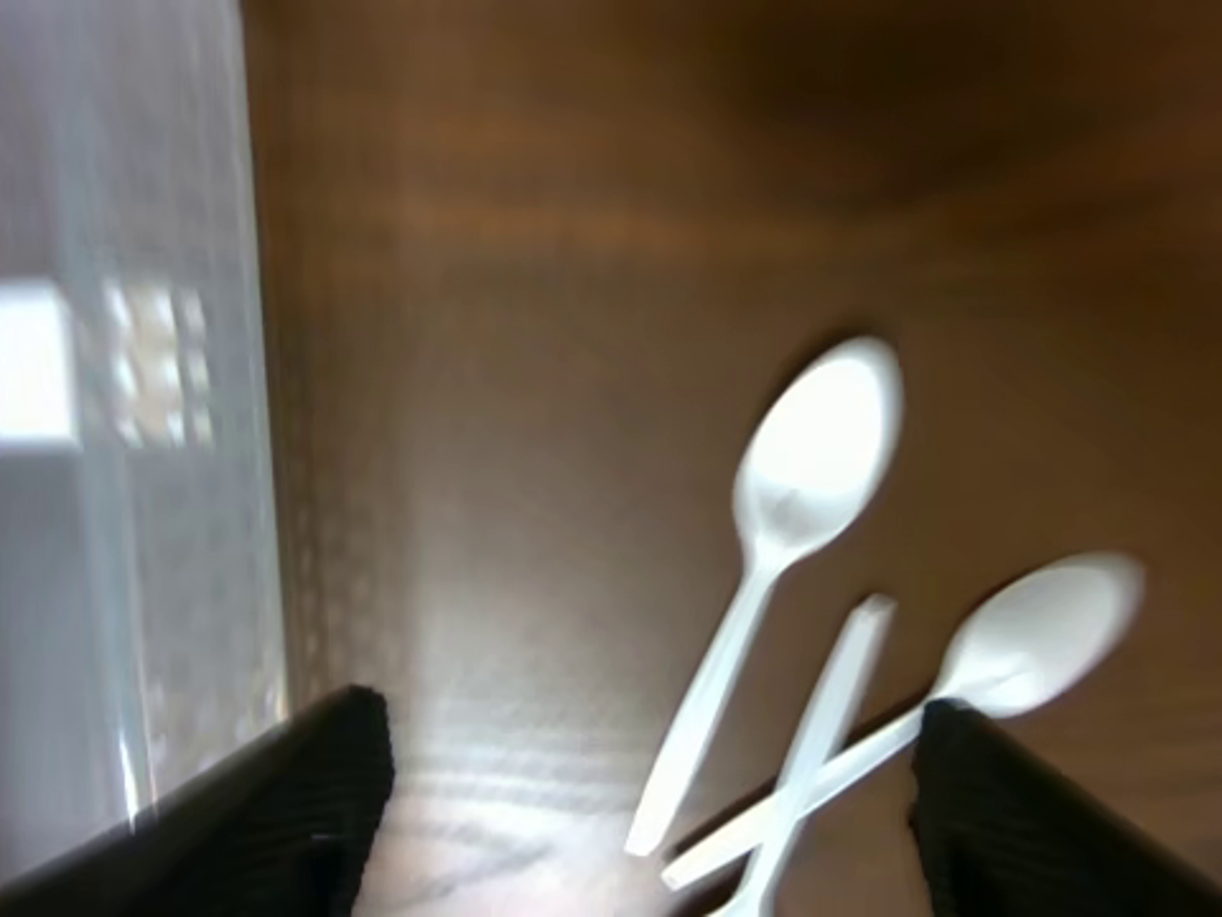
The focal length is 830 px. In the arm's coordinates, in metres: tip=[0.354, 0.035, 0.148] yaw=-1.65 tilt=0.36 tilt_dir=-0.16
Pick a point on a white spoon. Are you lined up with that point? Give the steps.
White spoon: pixel (815, 459)
Spot straight below the gripper: (633, 532)
Offset right in the image ≈ 0.055 m
Offset up in the image ≈ 0.022 m
Image right, in the arm's axes = (cos(yaw), sin(yaw)) = (cos(-1.65), sin(-1.65)) = (-0.079, -0.997)
Image up, in the arm's axes = (-sin(yaw), cos(yaw)) = (0.997, -0.079)
Move = offset right · image right + offset up · image up = 0.055 · (-0.079, -0.997) + 0.022 · (0.997, -0.079) = (0.018, -0.057) m
New position = tip + move = (0.354, 0.035) + (0.018, -0.057) = (0.372, -0.022) m
Distance to move = √(0.018² + (-0.057)²) = 0.060 m
Lined up (within 0.02 m)? 0.060 ≥ 0.02, so no
